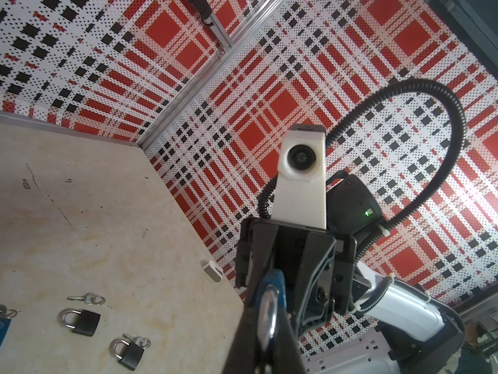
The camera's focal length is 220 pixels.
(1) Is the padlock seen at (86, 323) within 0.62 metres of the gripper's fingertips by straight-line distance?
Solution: Yes
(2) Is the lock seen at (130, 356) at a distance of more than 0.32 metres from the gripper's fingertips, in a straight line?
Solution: Yes
